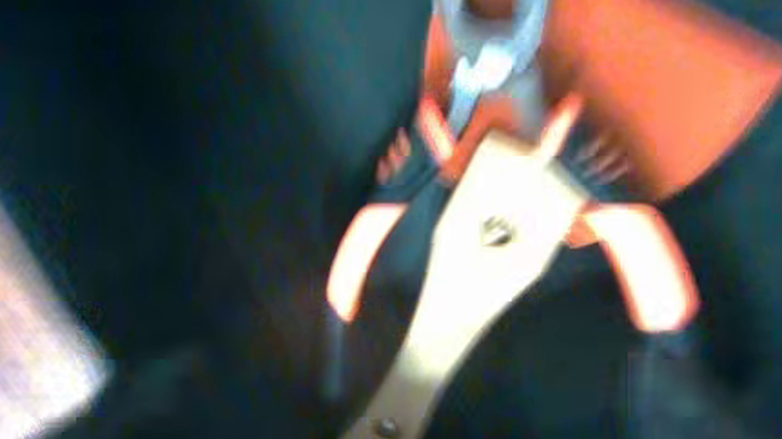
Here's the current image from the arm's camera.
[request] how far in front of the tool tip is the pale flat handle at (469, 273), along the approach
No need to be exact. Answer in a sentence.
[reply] The fingertips would draw even with the pale flat handle at (469, 273) after a forward move of 7 cm.
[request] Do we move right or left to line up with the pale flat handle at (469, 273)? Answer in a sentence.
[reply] Aligning the TCP with the pale flat handle at (469, 273) requires a shift to the right.
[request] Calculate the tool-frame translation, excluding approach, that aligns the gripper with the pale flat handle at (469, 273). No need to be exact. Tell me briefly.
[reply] You'd move 1 cm right and 3 cm down.
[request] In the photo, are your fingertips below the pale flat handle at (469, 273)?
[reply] Yes.
